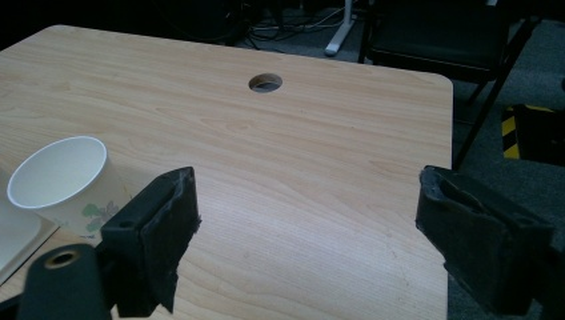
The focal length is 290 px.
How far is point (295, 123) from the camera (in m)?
0.360
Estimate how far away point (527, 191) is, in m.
1.040
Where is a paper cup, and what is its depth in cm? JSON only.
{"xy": [65, 184], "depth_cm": 25.3}
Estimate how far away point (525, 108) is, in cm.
132.1
